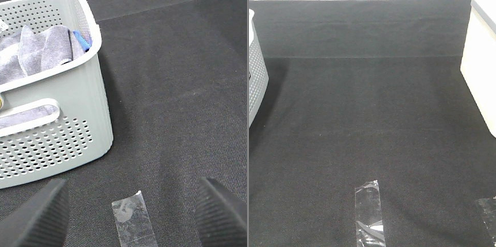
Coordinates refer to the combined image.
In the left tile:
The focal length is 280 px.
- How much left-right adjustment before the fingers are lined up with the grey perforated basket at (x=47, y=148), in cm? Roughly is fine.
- Something like 11 centimeters to the left.
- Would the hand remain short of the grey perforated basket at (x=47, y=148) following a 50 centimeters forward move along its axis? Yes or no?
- No.
